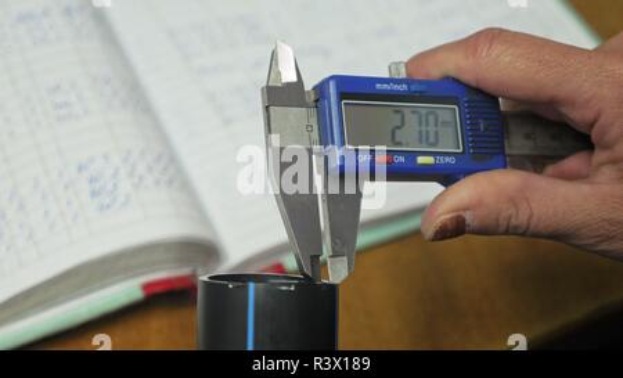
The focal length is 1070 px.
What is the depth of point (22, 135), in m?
0.40
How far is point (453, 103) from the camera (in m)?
0.37
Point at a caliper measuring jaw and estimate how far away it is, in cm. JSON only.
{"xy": [301, 175], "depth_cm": 34.1}
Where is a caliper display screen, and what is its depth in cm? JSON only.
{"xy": [402, 126], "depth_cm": 35.9}
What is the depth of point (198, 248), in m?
0.39
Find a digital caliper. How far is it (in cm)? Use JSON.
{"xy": [389, 143], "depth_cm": 35.5}
